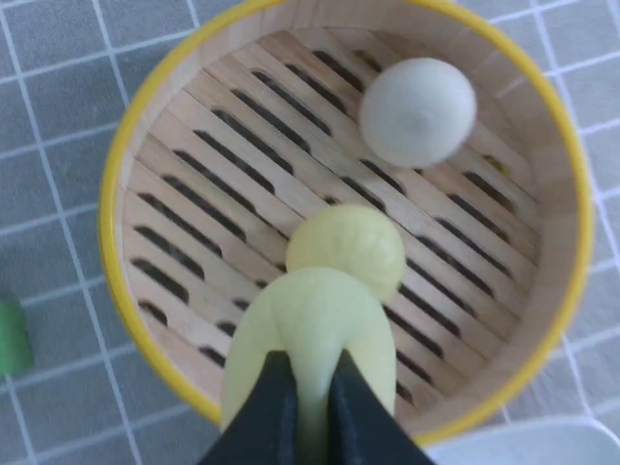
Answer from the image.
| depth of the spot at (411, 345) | 28.2 centimetres. |
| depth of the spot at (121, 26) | 30.1 centimetres. |
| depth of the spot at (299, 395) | 9.9 centimetres. |
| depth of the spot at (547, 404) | 32.2 centimetres. |
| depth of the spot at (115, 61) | 29.9 centimetres. |
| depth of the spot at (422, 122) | 24.9 centimetres. |
